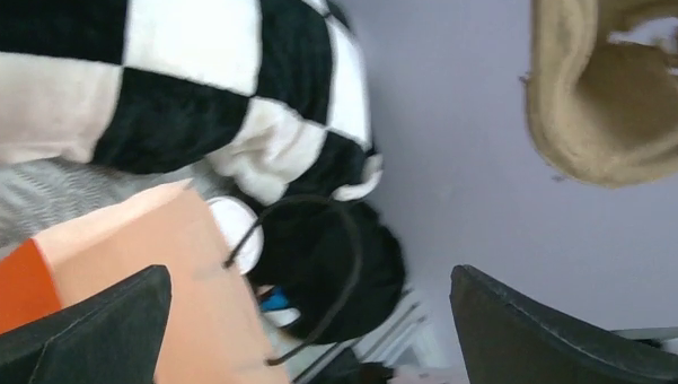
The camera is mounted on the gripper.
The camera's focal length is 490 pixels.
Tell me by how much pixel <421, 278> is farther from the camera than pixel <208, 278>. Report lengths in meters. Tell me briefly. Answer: by 0.606 m
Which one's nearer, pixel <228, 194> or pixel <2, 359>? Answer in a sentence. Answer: Pixel <2, 359> sits closer.
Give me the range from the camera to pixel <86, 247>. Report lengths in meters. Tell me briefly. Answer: Somewhere near 0.254 m.
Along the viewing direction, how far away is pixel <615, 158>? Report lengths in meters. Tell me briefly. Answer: Around 0.144 m.
